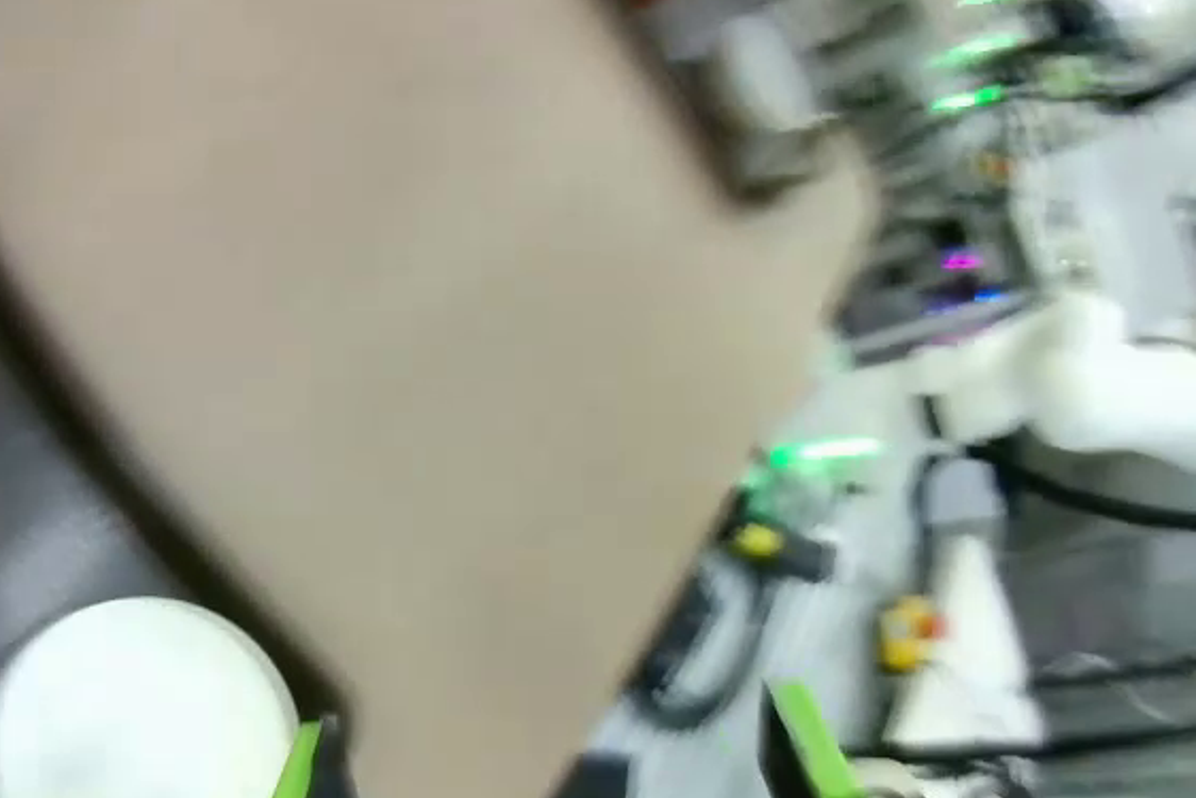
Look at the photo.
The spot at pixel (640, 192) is zero inches above the table.
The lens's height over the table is thirteen inches.
